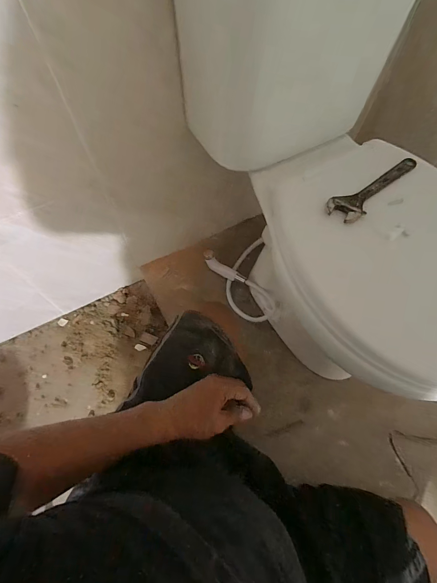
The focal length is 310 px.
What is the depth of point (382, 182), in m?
0.484
